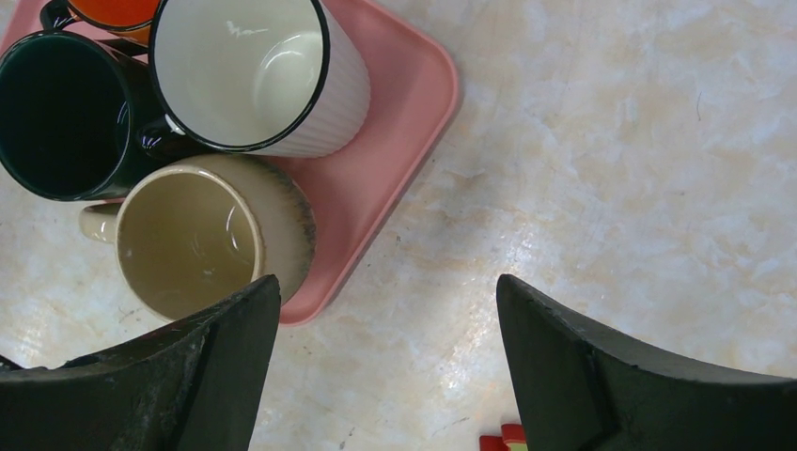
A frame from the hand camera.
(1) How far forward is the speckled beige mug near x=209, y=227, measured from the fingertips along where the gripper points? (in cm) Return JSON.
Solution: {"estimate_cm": 8.2}
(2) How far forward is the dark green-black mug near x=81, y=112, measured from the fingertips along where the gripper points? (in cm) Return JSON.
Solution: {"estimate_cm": 13.4}
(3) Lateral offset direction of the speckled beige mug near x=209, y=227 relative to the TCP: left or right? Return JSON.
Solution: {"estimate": "left"}
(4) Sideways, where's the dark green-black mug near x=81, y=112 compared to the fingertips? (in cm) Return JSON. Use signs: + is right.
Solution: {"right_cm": -19.1}
